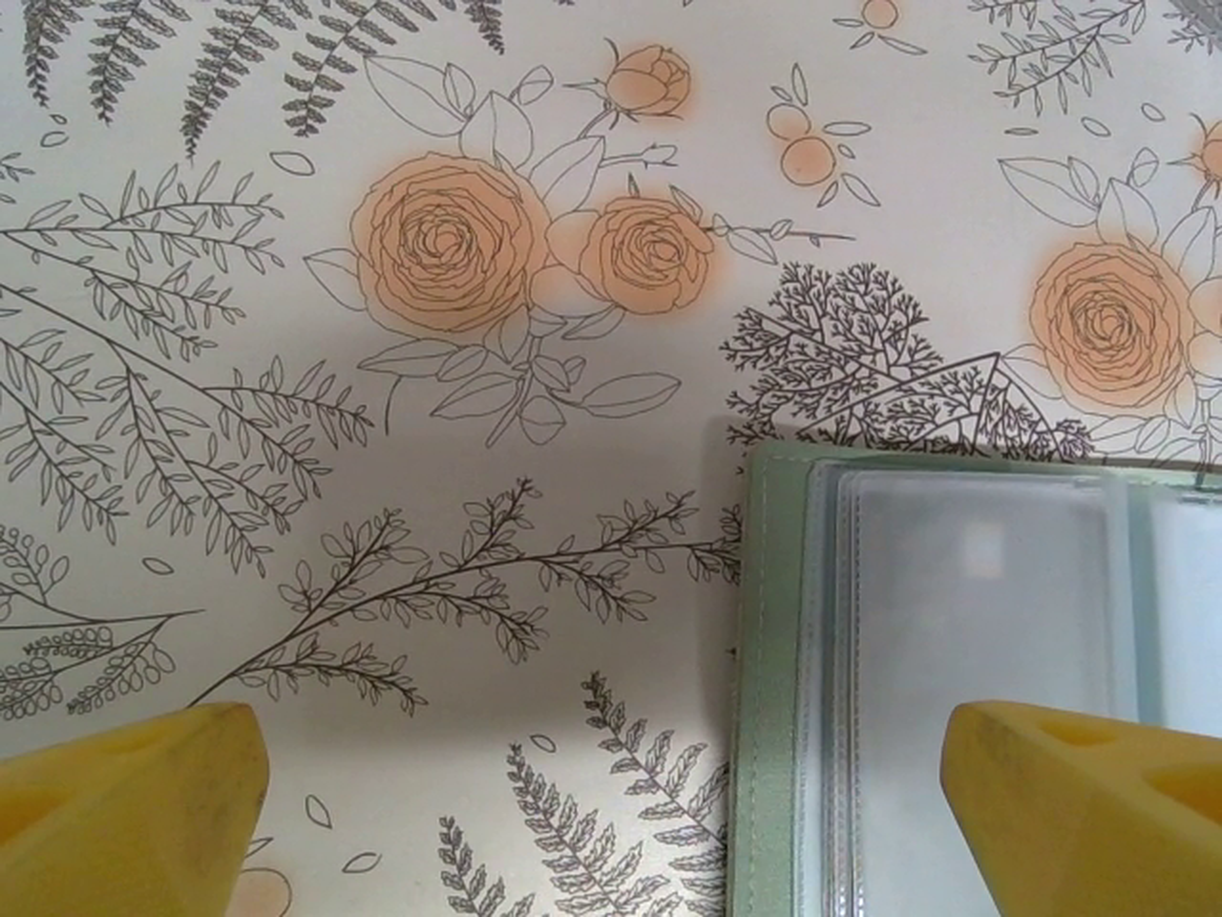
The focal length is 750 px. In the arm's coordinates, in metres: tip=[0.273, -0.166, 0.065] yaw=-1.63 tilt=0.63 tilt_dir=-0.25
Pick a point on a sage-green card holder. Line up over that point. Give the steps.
Sage-green card holder: pixel (919, 583)
Spot straight below the gripper: (594, 680)
Gap right in the image ≈ 0.062 m
Gap up in the image ≈ 0.018 m
Image right, in the arm's axes = (cos(yaw), sin(yaw)) = (cos(-1.63), sin(-1.63)) = (-0.059, -0.998)
Image up, in the arm's axes = (-sin(yaw), cos(yaw)) = (0.998, -0.059)
Move = gap right × image right + gap up × image up = 0.062 × (-0.059, -0.998) + 0.018 × (0.998, -0.059) = (0.014, -0.063) m
Target = tip + move = (0.273, -0.166) + (0.014, -0.063) = (0.287, -0.229) m
Distance to move = √(0.014² + (-0.063)²) = 0.065 m
Already lined up (within 0.02 m)? 0.065 ≥ 0.02, so no
